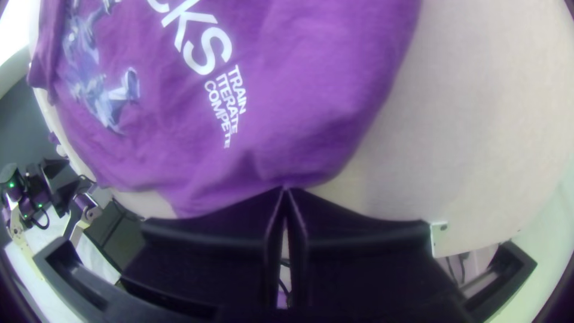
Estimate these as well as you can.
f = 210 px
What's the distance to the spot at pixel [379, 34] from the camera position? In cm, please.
6.8 cm
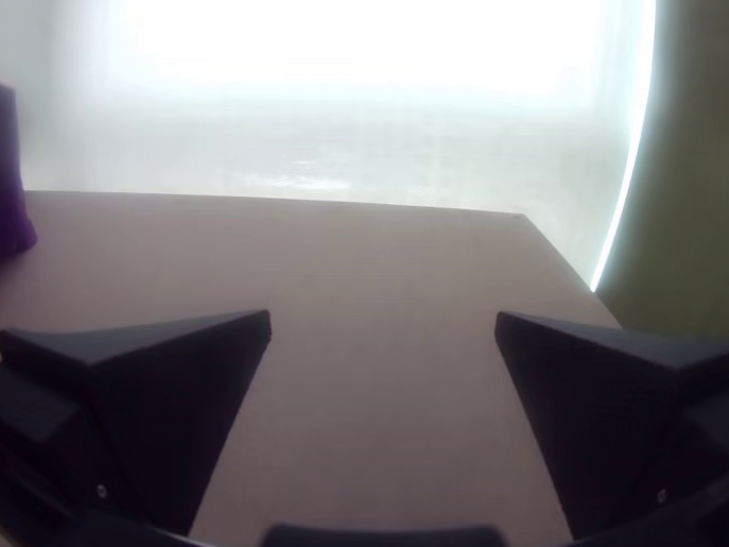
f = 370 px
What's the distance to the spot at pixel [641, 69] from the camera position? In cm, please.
50.5 cm
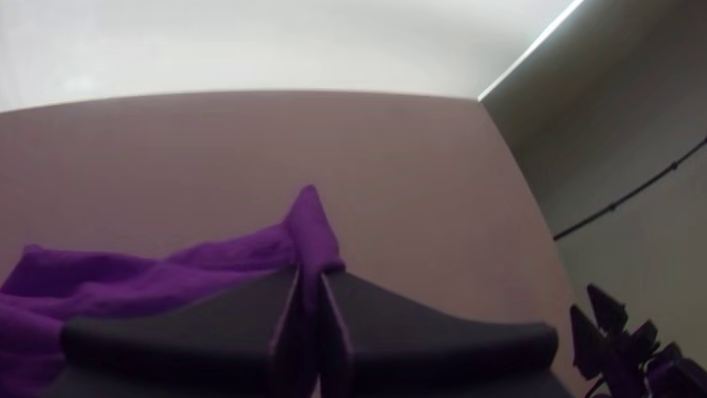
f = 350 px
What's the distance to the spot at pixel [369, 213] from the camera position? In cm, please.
45.0 cm
